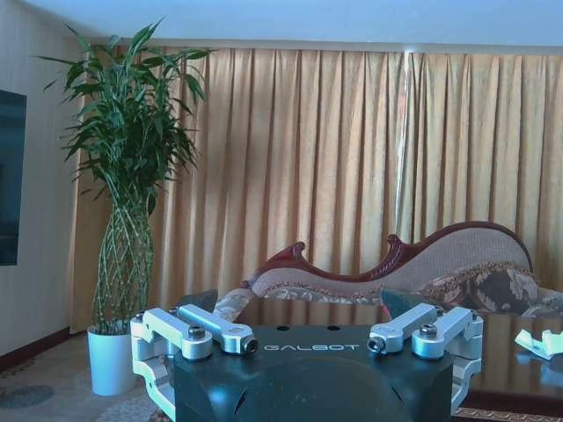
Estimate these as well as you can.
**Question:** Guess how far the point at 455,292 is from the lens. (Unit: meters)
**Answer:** 1.78m

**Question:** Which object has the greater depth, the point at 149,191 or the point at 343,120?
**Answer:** The point at 343,120

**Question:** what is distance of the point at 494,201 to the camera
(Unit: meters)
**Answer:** 2.59m

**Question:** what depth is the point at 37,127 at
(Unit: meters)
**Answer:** 2.31m

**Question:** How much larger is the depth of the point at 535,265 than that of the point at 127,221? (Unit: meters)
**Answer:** 0.55m

